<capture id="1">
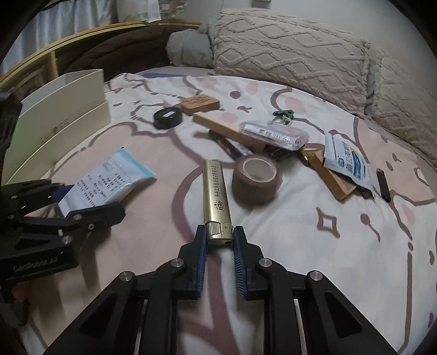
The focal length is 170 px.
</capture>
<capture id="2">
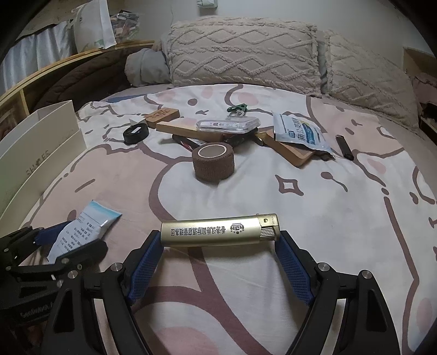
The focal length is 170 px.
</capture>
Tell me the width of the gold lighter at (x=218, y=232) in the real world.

about 18 mm

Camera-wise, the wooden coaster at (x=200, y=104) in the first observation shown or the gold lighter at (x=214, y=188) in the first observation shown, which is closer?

the gold lighter

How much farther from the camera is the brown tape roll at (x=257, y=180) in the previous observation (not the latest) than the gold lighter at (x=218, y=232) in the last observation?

23 mm

